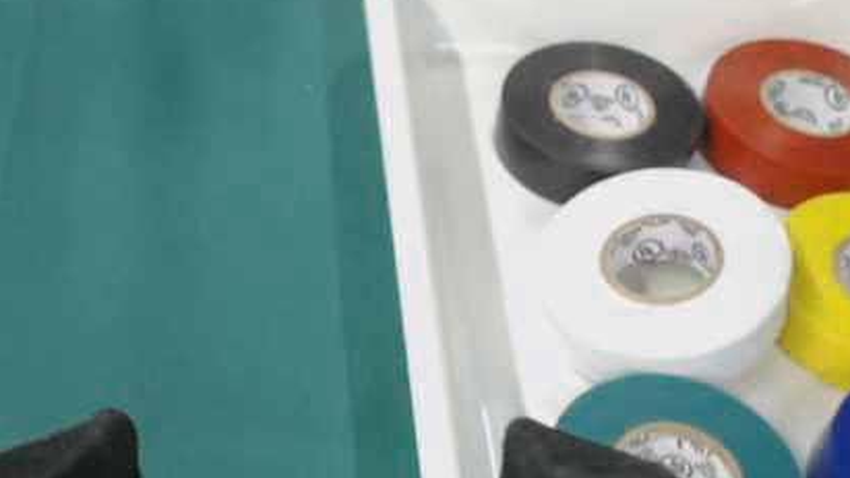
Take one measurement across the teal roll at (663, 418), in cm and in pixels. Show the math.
Physical span: about 6.2 cm
Edge pixels: (589, 389), (798, 473)
Span in the image = sqrt((798 - 589)^2 + (473 - 389)^2) = 225 px
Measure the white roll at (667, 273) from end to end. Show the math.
Physical span: about 7.3 cm
Edge pixels: (541, 276), (789, 272)
Span in the image = sqrt((789 - 541)^2 + (276 - 272)^2) = 248 px
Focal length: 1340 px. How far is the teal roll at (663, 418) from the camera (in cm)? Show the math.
Depth = focal length * physical span / span in the image = 1340 * 6.2 / 225 = 36.9 cm
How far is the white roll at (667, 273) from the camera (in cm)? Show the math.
Depth = focal length * physical span / span in the image = 1340 * 7.3 / 248 = 39.4 cm
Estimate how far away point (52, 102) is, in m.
0.478
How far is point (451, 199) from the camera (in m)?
0.462
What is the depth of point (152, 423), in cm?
39.7
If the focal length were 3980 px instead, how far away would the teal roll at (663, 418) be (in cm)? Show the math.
Depth = focal length * physical span / span in the image = 3980 * 6.2 / 225 = 109.7 cm
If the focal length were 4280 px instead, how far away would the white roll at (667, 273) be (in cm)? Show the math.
Depth = focal length * physical span / span in the image = 4280 * 7.3 / 248 = 126.0 cm
